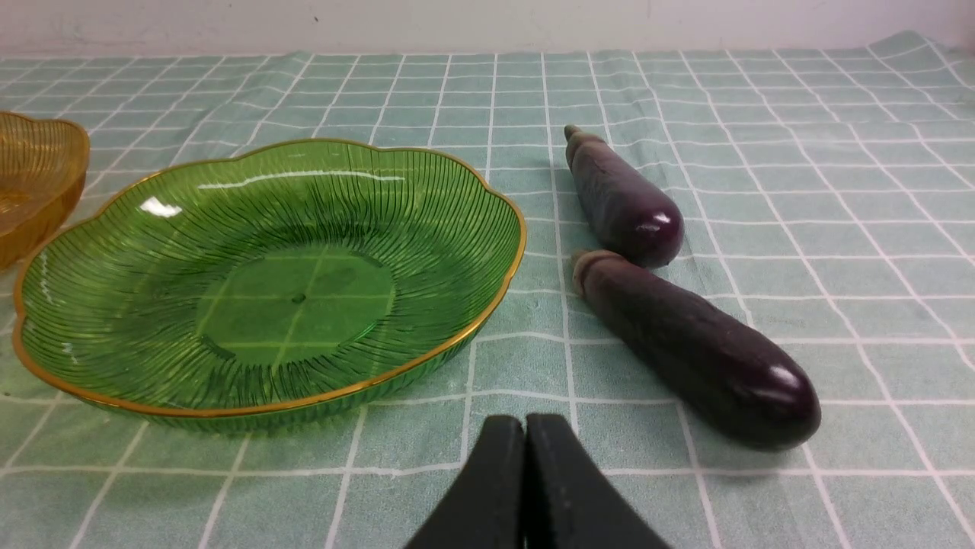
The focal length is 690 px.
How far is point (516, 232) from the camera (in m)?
0.373
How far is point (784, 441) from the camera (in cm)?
27.9
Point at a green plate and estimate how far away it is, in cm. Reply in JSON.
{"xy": [266, 283], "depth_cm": 40.3}
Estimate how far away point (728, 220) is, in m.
0.451
